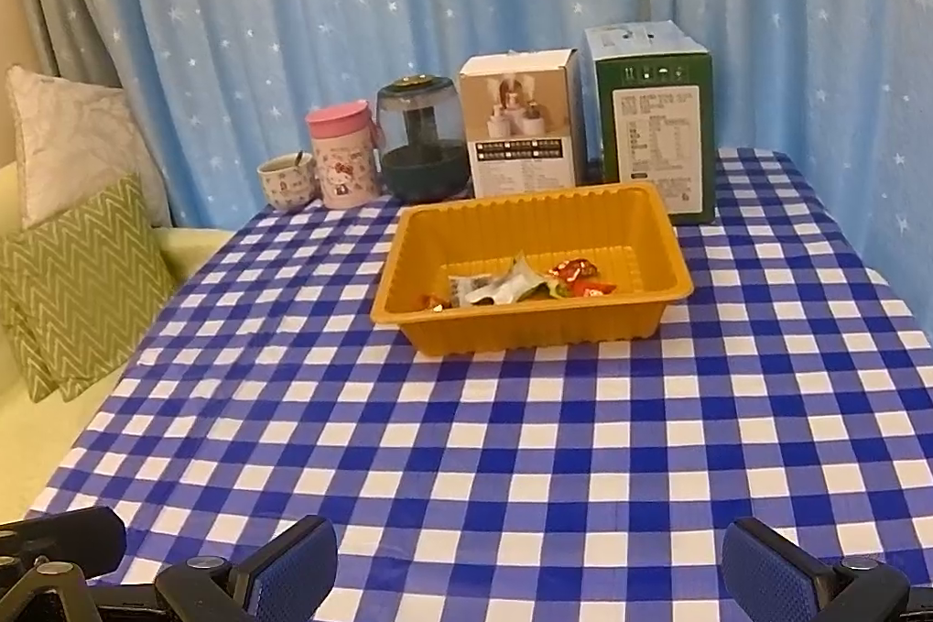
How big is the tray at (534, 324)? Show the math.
True size ≈ 27.4 cm
Edges: (380, 283), (683, 256)
Size in pixels = √((683 - 380)² + (283 - 256)²) = 304 px
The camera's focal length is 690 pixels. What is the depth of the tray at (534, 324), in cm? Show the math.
Depth = focal length × true size / size in pixels = 690 × 27.4 / 304 = 62.2 cm
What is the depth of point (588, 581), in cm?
41.0
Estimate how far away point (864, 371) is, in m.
0.534
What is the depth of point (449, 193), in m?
0.920
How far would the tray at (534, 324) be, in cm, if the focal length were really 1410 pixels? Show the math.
Depth = focal length × true size / size in pixels = 1410 × 27.4 / 304 = 127.1 cm
